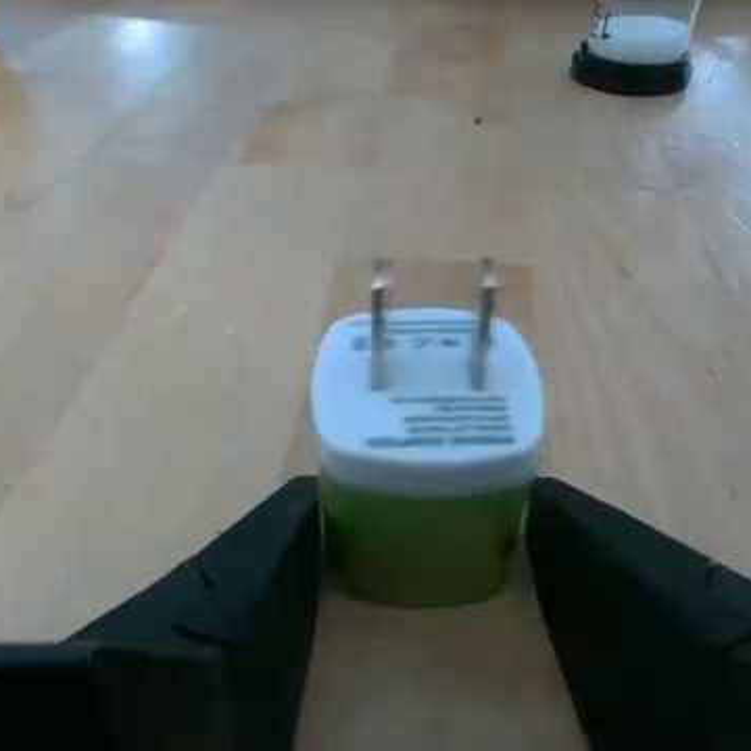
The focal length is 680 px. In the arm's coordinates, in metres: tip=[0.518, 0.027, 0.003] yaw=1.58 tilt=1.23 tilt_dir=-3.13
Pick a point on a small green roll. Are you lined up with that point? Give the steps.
Small green roll: at (428, 522)
Where the gripper would land if it went straight down: (422, 500)
Error right in the picture ≈ -0.001 m
Error up in the picture ≈ -0.016 m
Picture right, in the arm's axes = (cos(yaw), sin(yaw)) = (cos(1.58), sin(1.58)) = (-0.009, 1.000)
Picture up, in the arm's axes = (-sin(yaw), cos(yaw)) = (-1.000, -0.009)
Move = error right × picture right + error up × picture up = -0.001 × (-0.009, 1.000) + (-0.016) × (-1.000, -0.009) = (0.016, -0.001) m
New position = tip + move = (0.518, 0.027) + (0.016, -0.001) = (0.534, 0.026) m
Length of the move = √(0.016² + (-0.001)²) = 0.016 m
Lined up (within 0.02 m)? 0.016 < 0.02, so yes
